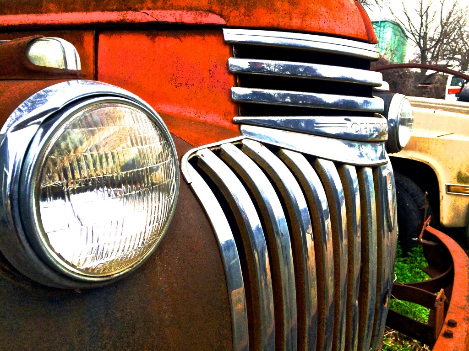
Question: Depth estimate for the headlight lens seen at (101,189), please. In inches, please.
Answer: 26.7 in or so.

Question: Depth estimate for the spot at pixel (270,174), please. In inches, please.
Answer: 34.0 in or so.

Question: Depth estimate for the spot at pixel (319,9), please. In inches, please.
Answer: 37.0 in or so.

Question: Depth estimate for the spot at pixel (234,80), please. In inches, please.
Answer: 35.8 in or so.

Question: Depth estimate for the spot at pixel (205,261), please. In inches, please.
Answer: 30.9 in or so.

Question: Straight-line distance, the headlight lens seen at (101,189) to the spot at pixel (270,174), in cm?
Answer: Roughly 26.3 cm in a straight line.

